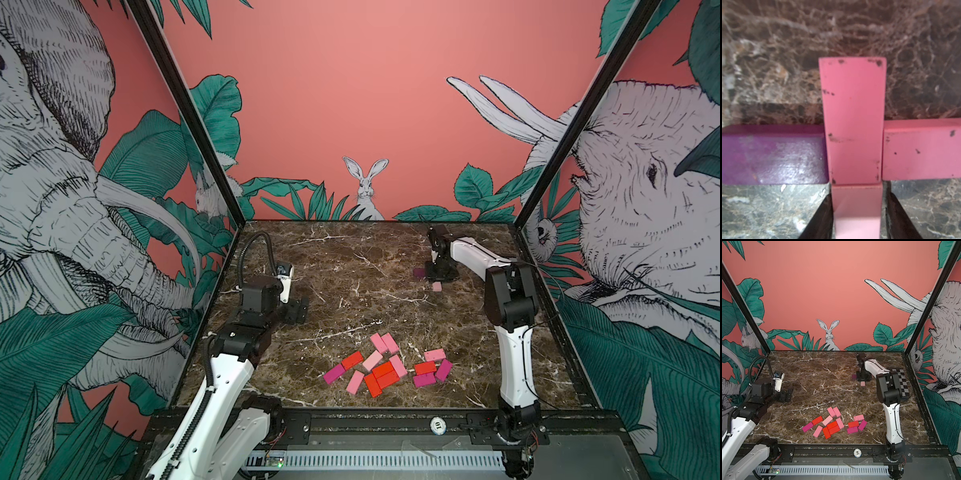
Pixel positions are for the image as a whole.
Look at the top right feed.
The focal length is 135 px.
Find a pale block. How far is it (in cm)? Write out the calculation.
Pixel: (857, 217)
Edges: (833, 213), (881, 211)
Span in the image = sqrt((881 - 833)^2 + (213 - 211)^2) = 48 px
Actual span: about 2.9 cm
Depth = focal length * actual span / span in the image = 135 * 2.9 / 48 = 8.2 cm
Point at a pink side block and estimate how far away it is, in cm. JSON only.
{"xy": [940, 149], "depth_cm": 7.0}
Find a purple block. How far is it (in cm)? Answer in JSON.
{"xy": [768, 155], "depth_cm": 7.0}
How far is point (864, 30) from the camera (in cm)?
6.6
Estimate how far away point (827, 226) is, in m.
0.07
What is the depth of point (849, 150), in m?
0.07
